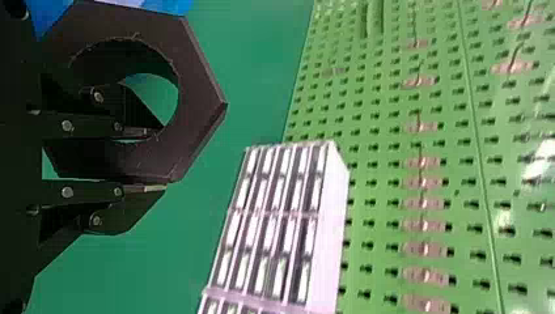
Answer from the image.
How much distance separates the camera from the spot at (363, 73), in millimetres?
Around 862 mm

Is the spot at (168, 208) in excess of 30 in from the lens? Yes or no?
No

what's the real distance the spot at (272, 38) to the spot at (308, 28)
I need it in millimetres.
Around 328 mm

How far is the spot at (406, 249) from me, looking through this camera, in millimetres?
Around 572 mm

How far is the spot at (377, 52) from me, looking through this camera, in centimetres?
Around 88.1 cm

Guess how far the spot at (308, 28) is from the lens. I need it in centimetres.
Around 110.8 cm

